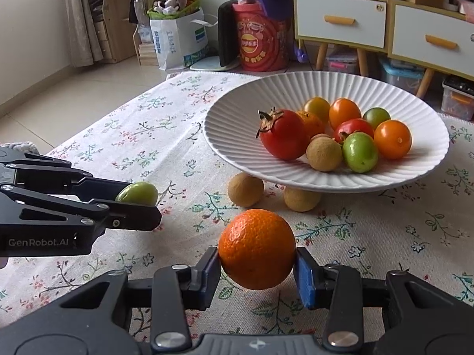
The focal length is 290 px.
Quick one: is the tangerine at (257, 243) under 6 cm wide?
yes
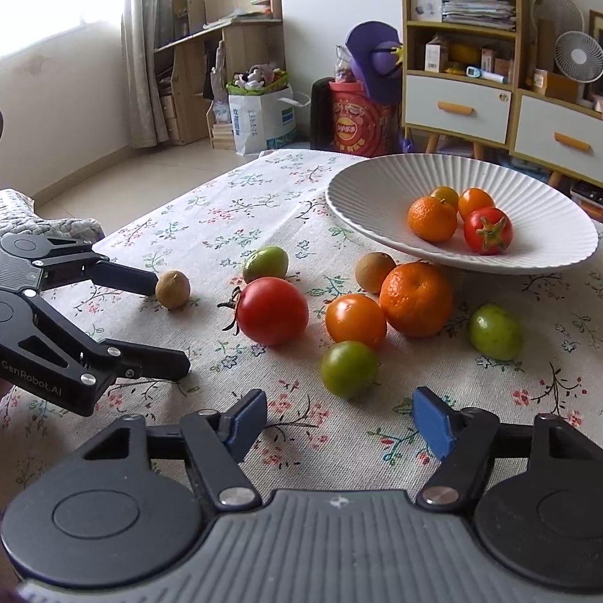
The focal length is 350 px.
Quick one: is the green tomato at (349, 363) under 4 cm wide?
yes
